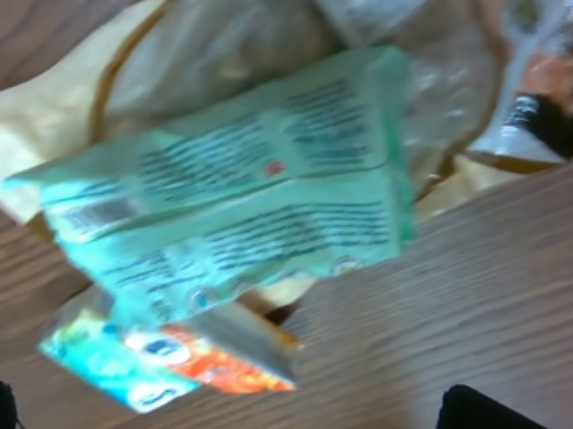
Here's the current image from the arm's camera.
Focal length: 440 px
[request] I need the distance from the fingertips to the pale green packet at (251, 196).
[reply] 2.6 inches
